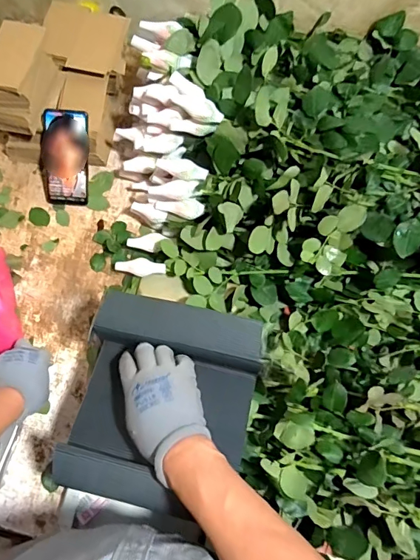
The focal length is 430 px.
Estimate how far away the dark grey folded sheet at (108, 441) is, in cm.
53.6
